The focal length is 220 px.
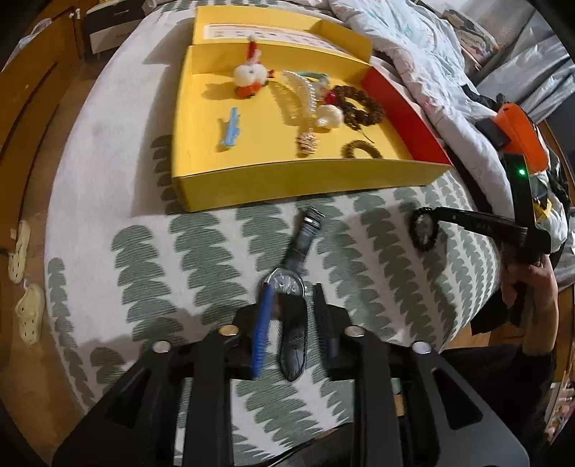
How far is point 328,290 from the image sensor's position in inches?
8.23

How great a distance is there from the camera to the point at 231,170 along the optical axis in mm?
150

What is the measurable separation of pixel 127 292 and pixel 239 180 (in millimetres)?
134

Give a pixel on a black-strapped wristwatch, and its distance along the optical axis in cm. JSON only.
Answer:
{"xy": [292, 283], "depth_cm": 19.5}

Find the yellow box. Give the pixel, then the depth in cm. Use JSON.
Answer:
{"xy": [306, 179], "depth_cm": 19.2}

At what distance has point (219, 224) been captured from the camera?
192mm

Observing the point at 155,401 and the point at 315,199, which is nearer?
the point at 155,401

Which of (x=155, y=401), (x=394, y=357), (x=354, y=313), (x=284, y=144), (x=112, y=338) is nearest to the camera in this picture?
(x=155, y=401)

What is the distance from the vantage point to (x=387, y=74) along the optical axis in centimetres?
42.8

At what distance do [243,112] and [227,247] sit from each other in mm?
168

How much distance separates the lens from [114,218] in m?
0.16

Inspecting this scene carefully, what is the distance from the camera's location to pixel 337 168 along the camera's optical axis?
0.615 ft

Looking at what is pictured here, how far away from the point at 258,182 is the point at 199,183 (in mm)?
48

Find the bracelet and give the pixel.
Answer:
(424,228)

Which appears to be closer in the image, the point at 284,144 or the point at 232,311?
the point at 232,311

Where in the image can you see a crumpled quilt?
(413, 53)

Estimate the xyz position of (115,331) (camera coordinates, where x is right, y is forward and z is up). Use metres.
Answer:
(-0.144, 0.129, -0.081)

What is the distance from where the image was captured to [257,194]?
192 mm

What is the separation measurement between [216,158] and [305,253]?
0.13 meters

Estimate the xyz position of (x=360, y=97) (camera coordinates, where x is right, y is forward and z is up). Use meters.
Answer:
(0.121, 0.310, 0.230)

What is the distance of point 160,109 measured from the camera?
205 millimetres
